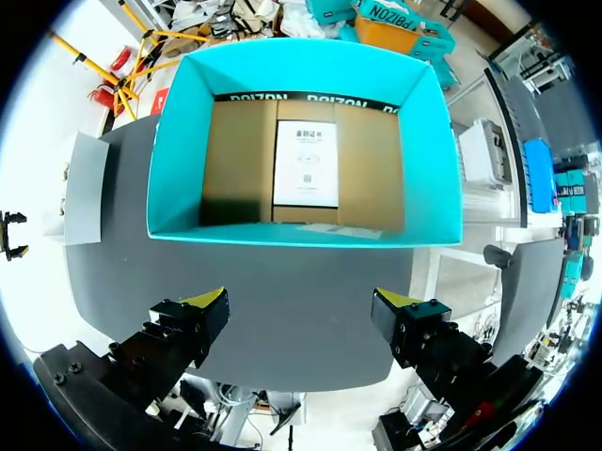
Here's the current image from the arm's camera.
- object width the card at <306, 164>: 11.4 cm.
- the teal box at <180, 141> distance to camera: 24.6 cm.
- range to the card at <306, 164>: 34.6 cm.
